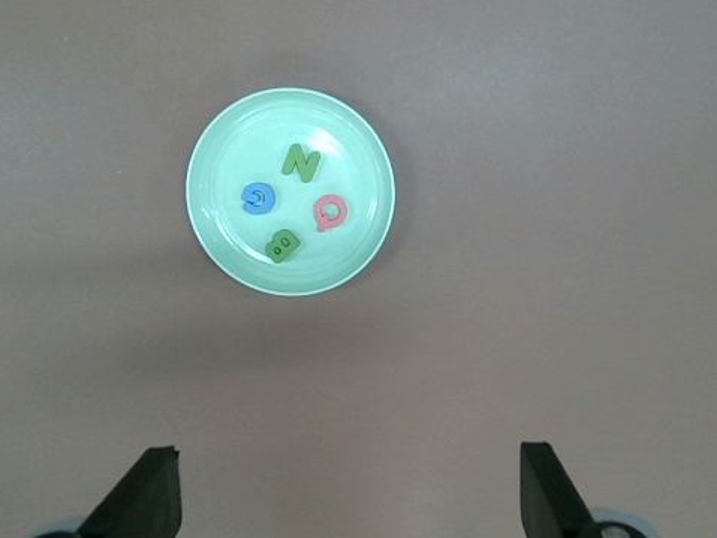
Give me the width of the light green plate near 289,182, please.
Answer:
About 19.7 centimeters
